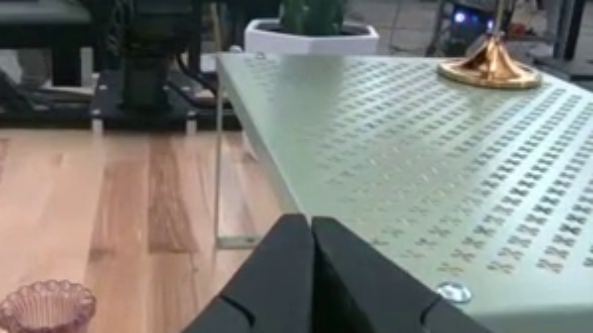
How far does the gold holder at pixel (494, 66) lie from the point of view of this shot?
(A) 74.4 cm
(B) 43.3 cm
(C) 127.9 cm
B
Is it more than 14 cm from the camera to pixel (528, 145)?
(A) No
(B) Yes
B
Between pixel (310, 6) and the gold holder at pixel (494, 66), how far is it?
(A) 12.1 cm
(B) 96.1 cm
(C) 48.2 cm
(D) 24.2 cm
D
